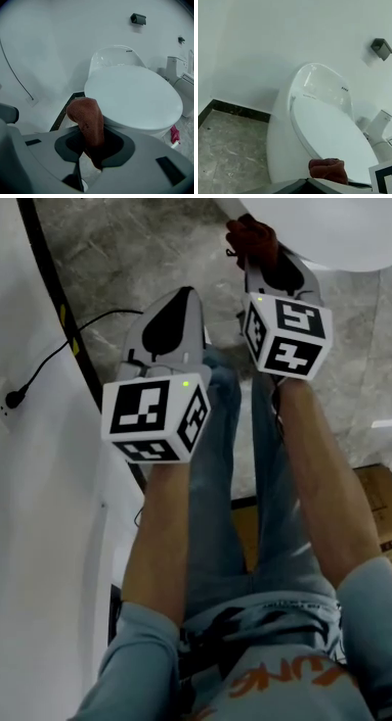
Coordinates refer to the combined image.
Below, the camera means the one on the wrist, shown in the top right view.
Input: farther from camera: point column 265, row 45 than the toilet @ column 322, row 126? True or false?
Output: True
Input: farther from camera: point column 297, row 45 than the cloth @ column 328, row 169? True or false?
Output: True
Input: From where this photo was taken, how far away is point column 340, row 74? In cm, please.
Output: About 89.3cm
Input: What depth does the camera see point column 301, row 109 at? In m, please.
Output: About 0.372m
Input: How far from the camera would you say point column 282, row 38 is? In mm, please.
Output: About 739mm
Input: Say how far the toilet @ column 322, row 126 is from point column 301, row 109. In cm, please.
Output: About 9.4cm
